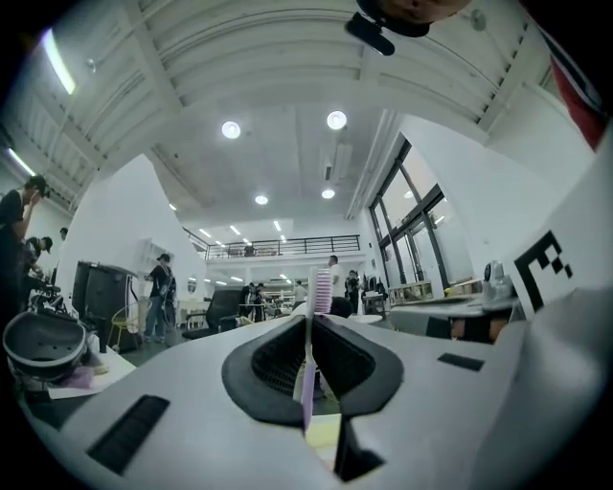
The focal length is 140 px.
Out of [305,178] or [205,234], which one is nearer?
[305,178]

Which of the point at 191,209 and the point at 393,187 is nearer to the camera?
the point at 393,187

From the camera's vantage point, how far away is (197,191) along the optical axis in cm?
511.0

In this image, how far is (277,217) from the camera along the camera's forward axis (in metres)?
6.89

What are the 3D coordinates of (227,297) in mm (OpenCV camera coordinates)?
(-1019, 671, 1638)

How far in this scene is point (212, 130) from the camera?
3.14 metres

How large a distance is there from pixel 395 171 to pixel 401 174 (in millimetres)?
321

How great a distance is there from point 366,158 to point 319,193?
2382 mm

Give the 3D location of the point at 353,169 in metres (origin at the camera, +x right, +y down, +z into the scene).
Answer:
(1.702, -2.762, 4.839)

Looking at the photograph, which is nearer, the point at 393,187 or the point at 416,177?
the point at 416,177

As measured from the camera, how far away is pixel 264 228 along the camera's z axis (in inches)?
266.76

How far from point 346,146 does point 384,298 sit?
4.92m

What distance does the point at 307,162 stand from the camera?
468.4 cm

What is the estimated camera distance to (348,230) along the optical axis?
661.0cm

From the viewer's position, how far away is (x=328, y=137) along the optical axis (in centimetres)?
383.9

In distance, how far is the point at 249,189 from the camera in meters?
5.53

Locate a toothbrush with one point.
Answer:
[307,368]

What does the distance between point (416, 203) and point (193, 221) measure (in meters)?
8.94
